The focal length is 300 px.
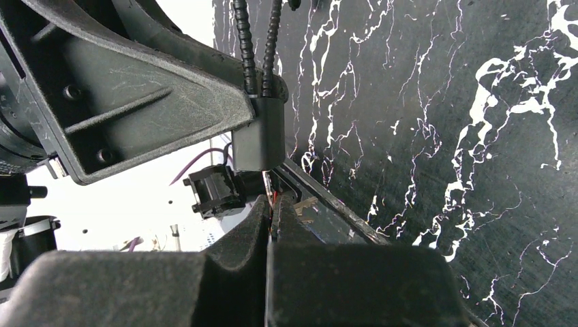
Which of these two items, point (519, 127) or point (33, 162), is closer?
point (33, 162)

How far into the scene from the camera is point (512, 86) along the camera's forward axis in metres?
0.212

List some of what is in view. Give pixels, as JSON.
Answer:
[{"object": "key", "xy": [268, 183]}]

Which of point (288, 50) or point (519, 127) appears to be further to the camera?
point (288, 50)

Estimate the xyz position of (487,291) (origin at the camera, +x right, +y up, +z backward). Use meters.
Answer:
(0.176, -0.111, -0.260)

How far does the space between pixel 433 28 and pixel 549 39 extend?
0.274 feet

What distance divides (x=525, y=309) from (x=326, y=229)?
0.831 feet

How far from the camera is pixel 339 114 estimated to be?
370 mm

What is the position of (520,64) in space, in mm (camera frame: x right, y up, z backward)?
(163, 72, -206)

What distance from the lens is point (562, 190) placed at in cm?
20.2

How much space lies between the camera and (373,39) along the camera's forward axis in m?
0.303

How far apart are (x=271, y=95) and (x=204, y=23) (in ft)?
2.055

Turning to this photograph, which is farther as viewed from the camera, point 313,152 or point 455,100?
point 313,152

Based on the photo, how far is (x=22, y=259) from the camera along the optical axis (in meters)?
0.385

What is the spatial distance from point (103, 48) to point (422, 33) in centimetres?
24.8

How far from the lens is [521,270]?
9.19 inches

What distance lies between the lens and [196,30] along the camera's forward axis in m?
0.651

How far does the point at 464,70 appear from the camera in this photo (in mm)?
237
